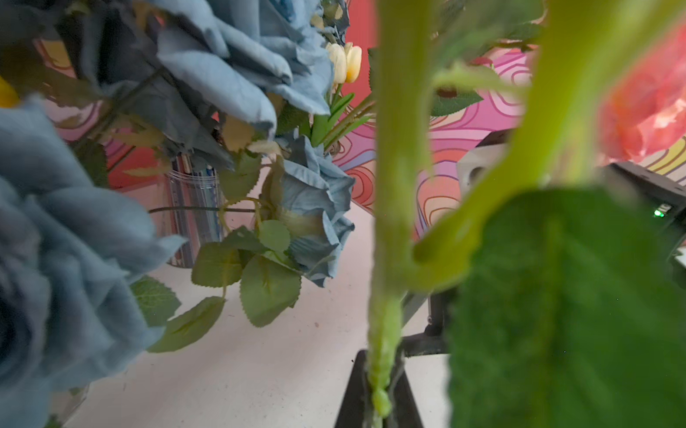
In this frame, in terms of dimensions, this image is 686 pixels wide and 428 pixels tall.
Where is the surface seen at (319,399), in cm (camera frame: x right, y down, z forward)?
(-2.6, 20.8, 36.3)

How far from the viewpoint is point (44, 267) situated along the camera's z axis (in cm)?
7.9

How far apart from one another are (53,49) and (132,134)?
3.9cm

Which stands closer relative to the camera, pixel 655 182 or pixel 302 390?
pixel 655 182

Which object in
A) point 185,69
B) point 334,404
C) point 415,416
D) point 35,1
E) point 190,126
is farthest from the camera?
point 334,404

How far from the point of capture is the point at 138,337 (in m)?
0.101

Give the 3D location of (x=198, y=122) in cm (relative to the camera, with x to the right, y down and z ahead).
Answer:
(-7.2, -4.4, 15.5)

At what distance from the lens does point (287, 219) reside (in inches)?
6.63

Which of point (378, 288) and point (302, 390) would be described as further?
point (302, 390)

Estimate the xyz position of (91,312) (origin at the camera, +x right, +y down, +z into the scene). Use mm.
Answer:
(-65, 24, 84)

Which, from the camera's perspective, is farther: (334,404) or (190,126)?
(334,404)

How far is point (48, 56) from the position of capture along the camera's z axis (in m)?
0.136

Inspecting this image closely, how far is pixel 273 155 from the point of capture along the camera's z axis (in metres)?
0.165

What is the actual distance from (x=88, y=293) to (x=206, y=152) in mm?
110

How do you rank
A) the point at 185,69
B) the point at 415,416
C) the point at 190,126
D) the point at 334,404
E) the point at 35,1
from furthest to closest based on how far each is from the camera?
the point at 334,404
the point at 190,126
the point at 35,1
the point at 185,69
the point at 415,416

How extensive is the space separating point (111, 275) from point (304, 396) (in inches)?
12.97

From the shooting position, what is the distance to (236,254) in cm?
18.2

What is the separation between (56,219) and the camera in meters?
0.082

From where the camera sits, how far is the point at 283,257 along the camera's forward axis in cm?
16.7

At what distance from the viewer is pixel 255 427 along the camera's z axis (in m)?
0.325

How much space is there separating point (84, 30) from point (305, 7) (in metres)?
0.087

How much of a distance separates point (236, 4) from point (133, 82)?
0.068 m

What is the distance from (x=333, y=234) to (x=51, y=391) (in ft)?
0.362
